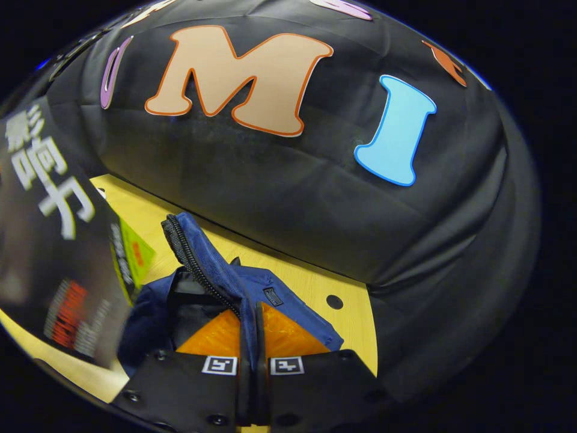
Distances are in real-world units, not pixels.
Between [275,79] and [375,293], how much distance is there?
0.719m

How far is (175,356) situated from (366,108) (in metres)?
0.485

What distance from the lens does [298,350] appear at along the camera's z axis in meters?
0.078

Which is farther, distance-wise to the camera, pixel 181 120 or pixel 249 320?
pixel 181 120

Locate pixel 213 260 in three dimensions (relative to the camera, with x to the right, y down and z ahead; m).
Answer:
(-0.054, 0.036, 0.129)

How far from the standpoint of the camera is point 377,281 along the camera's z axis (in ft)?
1.746

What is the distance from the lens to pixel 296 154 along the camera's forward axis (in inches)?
15.25

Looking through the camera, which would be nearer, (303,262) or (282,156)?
(282,156)

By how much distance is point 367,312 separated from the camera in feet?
1.482

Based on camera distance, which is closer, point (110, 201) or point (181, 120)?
point (181, 120)

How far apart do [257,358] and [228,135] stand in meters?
0.420

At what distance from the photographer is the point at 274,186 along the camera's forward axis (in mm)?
424

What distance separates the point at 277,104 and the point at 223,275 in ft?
1.202

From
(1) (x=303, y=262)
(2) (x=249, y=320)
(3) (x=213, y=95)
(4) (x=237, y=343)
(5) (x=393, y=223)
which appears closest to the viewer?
(4) (x=237, y=343)

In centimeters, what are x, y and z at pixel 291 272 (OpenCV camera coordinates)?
(1.1, 16.7, 49.5)

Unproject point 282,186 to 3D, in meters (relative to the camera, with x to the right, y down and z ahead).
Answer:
(-0.011, -0.074, 0.422)

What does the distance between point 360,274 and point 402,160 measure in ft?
1.226

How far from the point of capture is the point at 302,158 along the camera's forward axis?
1.282 ft

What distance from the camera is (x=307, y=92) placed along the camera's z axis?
317mm

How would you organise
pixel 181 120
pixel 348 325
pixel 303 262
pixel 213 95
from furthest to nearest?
1. pixel 303 262
2. pixel 348 325
3. pixel 181 120
4. pixel 213 95

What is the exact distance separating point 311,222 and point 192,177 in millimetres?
316

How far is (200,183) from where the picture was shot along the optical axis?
43.4cm

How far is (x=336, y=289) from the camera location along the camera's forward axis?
49.9 cm
